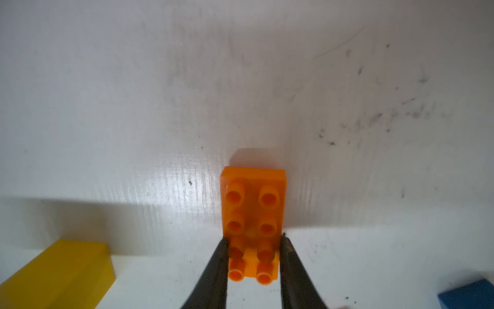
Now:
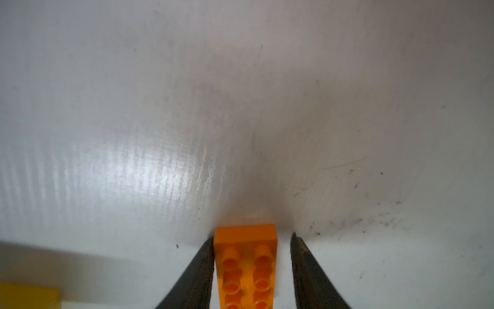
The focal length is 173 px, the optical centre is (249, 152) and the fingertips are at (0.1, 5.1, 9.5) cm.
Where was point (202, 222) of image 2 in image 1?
[206, 151]
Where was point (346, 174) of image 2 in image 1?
[343, 58]
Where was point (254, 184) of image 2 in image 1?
[245, 96]
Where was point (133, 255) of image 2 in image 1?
[155, 199]
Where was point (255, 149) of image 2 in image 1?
[235, 54]
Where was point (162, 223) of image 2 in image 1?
[172, 158]
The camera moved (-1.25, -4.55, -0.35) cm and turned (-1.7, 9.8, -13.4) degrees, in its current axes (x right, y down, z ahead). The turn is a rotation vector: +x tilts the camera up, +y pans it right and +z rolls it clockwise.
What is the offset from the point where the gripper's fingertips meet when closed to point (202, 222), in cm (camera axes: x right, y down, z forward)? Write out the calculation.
Same point in image 1: (206, 151)
Lens distortion: small
Without the rotation = (206, 151) rotated by (1.7, -9.8, 13.4) degrees = (175, 132)
Disparity in y = 132 - 222 = -90 px
Pixels from centre = 132 - 152 = -20 px
Depth = (focal length * move down - pixels from centre * move ahead) / disparity = (173 * (-4.55) - (-20) * (-0.35)) / (-90) = (-787.15 - 7) / (-90) = -794.15 / (-90) = 8.8 cm
Right of the camera ≈ -2.4 cm
Down from the camera ≈ 3.3 cm
From the fingertips = (right, down, depth) - fingertips = (-2.4, 3.3, 8.8) - (0.1, 5.1, 9.5) = (-2.5, -1.8, -0.7) cm
Would closing now pinch that exact spot? no
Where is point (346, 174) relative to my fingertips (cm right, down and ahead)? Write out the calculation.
Same point in image 1: (343, 58)
Lens distortion: small
Without the rotation = (343, 58) rotated by (1.7, -9.8, 13.4) degrees = (327, 79)
Disparity in y = 79 - 174 = -95 px
Pixels from centre = 79 - 152 = -73 px
Depth = (focal length * move down - pixels from centre * move ahead) / disparity = (173 * (-4.55) - (-73) * (-0.35)) / (-95) = (-787.15 - 25.55) / (-95) = -812.7 / (-95) = 8.6 cm
Right of the camera = (x - centre x) * depth / focal length = (346 - 249) * 8.6 / 173 = 4.8 cm
Down from the camera = (y - centre y) * depth / focal length = (174 - 152) * 8.6 / 173 = 1.1 cm
From the fingertips = (right, down, depth) - fingertips = (4.8, 1.1, 8.6) - (0.1, 5.1, 9.5) = (4.7, -4.0, -0.9) cm
Would closing now pinch that exact spot? no
